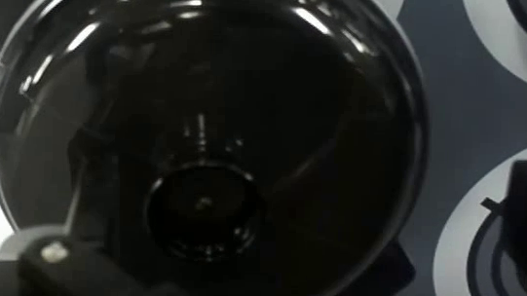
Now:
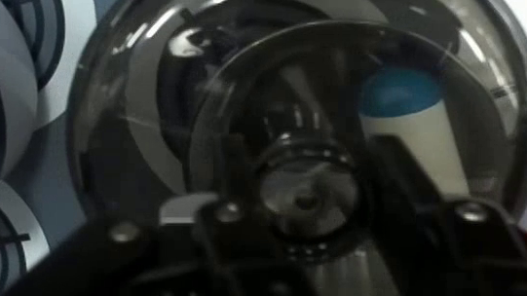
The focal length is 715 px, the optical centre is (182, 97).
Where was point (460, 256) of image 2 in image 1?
on the gripper
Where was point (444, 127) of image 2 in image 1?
out of view
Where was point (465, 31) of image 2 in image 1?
out of view
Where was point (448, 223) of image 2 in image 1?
on the gripper
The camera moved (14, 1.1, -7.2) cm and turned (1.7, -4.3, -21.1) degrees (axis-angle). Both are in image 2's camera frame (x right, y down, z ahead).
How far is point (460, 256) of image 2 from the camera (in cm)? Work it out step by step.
Same point in image 1: it moves with the camera, so can't triangulate
Depth by eye ≈ 11.3 cm
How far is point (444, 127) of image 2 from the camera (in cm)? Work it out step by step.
Same point in image 1: out of view, so can't triangulate
Depth by eye ≈ 16.3 cm
